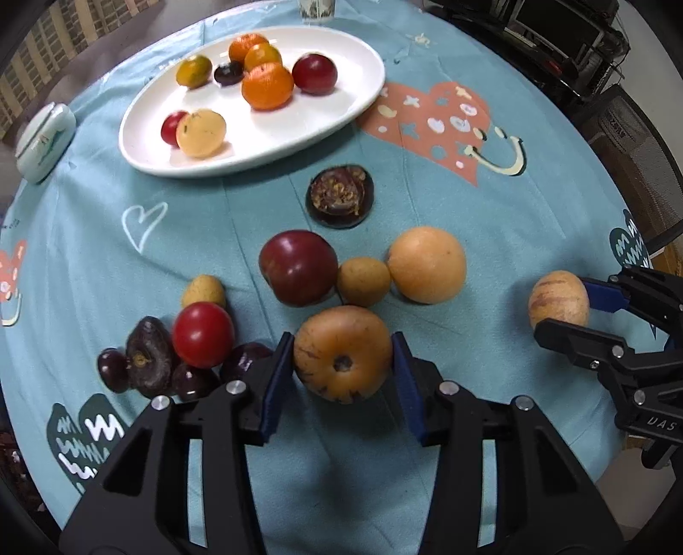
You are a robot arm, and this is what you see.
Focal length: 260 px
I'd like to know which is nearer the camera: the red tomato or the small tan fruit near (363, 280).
The red tomato
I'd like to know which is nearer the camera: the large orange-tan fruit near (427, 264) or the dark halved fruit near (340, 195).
The large orange-tan fruit
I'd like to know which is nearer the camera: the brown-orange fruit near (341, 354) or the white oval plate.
The brown-orange fruit
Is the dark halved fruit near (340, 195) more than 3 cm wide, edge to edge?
Yes
